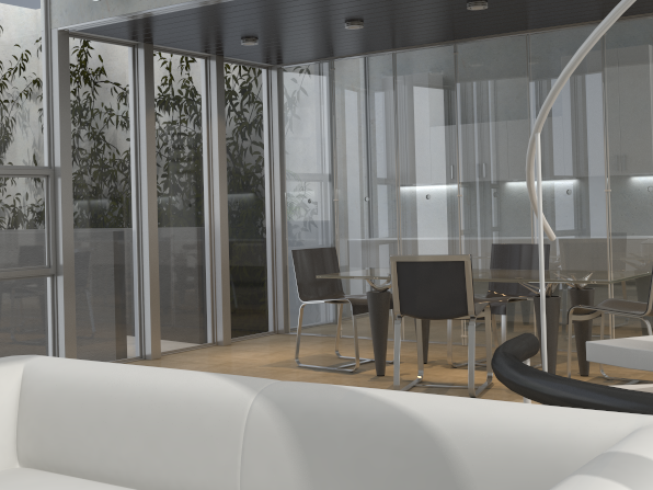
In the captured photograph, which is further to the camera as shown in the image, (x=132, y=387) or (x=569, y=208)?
(x=569, y=208)

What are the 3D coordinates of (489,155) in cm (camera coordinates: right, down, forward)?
(141, -78, 841)

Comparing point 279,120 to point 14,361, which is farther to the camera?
point 279,120

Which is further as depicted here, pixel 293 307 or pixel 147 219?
pixel 293 307

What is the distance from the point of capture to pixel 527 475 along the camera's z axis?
7.64 feet

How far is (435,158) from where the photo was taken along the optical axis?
8715 mm

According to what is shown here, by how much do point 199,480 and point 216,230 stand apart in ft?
20.4

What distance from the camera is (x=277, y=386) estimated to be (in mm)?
2908

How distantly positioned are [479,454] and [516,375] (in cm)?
79

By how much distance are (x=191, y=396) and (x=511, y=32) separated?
5966 mm

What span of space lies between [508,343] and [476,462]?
1357mm

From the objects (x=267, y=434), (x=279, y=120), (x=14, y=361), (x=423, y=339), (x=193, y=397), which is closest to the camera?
(x=267, y=434)

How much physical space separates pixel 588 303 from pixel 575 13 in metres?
2.27

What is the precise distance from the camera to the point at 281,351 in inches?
339

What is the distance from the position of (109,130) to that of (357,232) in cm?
255

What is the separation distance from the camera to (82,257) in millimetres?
7836

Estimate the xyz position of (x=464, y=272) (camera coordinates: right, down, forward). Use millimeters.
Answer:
(881, 174, 6233)

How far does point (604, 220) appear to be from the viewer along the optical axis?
782 cm

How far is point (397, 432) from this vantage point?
2561mm

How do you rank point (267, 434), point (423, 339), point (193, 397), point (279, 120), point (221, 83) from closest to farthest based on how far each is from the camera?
1. point (267, 434)
2. point (193, 397)
3. point (423, 339)
4. point (221, 83)
5. point (279, 120)

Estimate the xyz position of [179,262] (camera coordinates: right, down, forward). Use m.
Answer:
(-1.32, 0.15, 8.74)

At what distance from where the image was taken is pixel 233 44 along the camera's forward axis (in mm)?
8391

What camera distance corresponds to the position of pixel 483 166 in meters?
8.44
